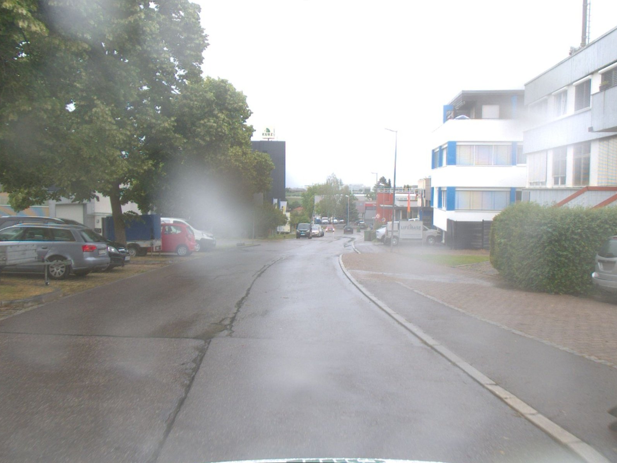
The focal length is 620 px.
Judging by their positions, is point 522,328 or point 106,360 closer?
point 106,360

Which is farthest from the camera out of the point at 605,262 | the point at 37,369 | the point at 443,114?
the point at 443,114

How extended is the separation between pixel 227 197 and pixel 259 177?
4.64 meters

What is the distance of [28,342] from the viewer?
826cm

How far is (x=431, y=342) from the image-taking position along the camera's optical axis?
346 inches

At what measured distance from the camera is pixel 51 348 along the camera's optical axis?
789cm

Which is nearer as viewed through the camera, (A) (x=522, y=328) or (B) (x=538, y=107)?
(B) (x=538, y=107)

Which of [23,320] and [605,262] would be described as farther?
[605,262]

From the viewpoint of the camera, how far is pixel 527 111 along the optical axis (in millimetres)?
4890

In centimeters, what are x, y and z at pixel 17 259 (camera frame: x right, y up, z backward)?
(-683, -62, -1458)

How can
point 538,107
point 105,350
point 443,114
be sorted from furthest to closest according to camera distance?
point 443,114 → point 105,350 → point 538,107

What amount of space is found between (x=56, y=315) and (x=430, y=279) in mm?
11165

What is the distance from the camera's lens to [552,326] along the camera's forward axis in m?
10.3

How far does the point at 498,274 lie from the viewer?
19688 millimetres

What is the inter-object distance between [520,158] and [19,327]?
165 feet

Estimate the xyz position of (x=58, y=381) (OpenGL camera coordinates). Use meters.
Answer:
(-2.49, -1.42, -6.18)

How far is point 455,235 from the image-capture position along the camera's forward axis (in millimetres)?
42882

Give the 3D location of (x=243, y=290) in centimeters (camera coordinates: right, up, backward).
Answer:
(-159, -137, -1522)

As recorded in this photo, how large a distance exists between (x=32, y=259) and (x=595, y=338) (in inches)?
503

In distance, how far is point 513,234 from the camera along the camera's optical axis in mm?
18107

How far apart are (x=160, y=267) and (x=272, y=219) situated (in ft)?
140

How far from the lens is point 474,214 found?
46.3 metres

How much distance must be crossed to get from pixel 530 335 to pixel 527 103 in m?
5.10
